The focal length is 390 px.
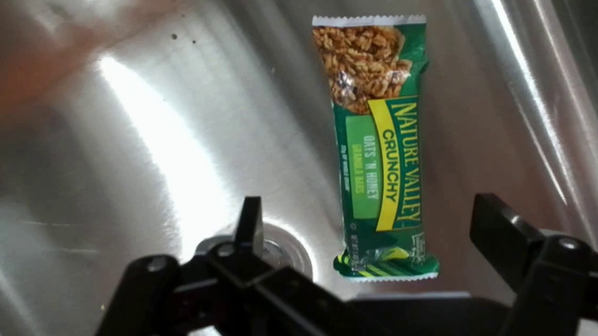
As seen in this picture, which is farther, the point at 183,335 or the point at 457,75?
the point at 457,75

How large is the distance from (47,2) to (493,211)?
22.3 cm

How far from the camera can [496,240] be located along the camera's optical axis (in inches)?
5.62

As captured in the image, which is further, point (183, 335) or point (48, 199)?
point (48, 199)

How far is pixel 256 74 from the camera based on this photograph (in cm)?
19.6

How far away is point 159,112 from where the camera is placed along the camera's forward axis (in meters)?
0.204

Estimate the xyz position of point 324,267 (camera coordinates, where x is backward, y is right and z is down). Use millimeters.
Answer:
(-217, 14, 55)

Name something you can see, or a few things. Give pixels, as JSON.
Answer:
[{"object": "green bar", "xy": [381, 154]}]

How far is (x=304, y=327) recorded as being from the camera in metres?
0.080

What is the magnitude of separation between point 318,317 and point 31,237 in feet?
0.700

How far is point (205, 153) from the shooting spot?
0.208 meters

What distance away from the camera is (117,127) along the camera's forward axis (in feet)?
0.679

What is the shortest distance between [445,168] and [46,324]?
0.249 m

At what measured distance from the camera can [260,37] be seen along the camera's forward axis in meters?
0.192

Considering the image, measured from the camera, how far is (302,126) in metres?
0.200

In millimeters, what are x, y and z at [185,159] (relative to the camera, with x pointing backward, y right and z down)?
(-209, -61, -5)

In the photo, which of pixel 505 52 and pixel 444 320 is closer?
pixel 444 320

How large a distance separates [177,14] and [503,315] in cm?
18.3
